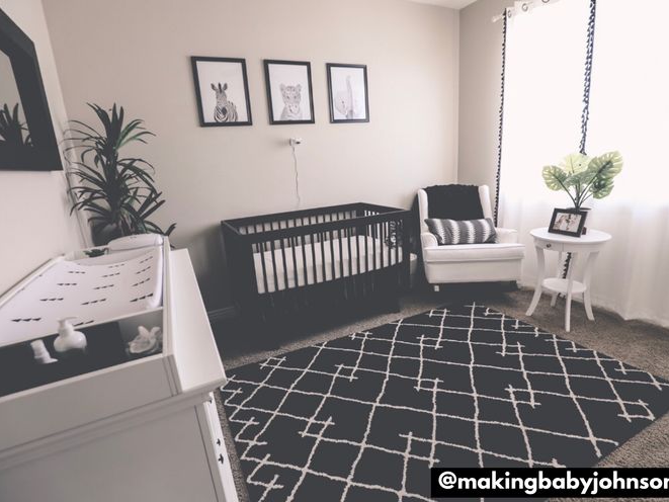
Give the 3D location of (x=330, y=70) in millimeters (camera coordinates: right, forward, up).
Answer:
(-39, 2975, 1542)

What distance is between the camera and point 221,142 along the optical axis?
2.68 meters

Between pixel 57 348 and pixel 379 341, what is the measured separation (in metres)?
1.96

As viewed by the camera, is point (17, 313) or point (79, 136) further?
point (79, 136)

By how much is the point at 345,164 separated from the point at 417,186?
88cm

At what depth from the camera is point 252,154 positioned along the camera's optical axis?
110 inches

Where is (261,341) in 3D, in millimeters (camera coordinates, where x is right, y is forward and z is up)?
(-507, 2395, -626)

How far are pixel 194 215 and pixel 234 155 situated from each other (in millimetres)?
566

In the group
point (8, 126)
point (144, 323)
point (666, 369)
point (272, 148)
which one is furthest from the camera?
point (272, 148)

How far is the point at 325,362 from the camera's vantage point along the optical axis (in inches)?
85.1

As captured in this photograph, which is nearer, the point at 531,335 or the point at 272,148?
the point at 531,335

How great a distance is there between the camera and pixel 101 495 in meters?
0.66

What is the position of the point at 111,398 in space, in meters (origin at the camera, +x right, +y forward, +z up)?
(-0.40, 0.62, -0.27)

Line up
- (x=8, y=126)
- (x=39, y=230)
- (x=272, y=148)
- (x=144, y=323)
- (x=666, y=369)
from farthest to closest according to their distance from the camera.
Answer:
1. (x=272, y=148)
2. (x=666, y=369)
3. (x=39, y=230)
4. (x=8, y=126)
5. (x=144, y=323)

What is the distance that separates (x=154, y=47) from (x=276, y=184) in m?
1.28

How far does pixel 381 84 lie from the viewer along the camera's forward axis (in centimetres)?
326

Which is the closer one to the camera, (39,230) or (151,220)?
(39,230)

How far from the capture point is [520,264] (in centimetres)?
286

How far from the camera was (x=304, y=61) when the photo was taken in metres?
2.87

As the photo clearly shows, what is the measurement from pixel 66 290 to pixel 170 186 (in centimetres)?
163

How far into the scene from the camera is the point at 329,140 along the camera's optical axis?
3100 mm

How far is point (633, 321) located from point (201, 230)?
3206 millimetres

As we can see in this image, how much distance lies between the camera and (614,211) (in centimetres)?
257
